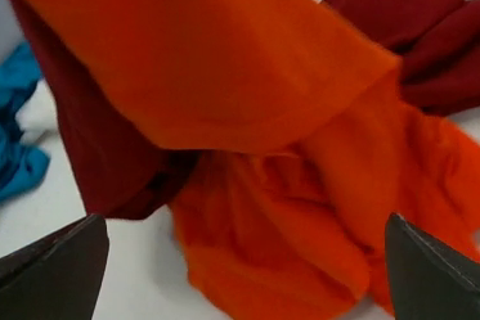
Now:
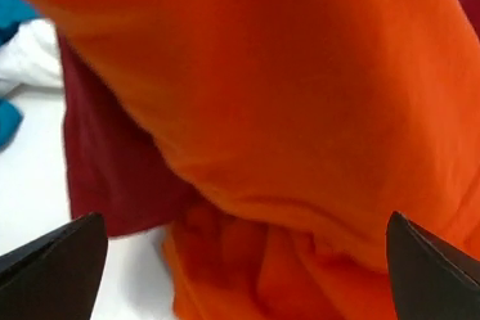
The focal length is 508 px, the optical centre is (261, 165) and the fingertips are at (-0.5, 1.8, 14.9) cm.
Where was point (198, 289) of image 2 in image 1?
[195, 252]
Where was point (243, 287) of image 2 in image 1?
[227, 242]
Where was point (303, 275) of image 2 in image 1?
[266, 220]
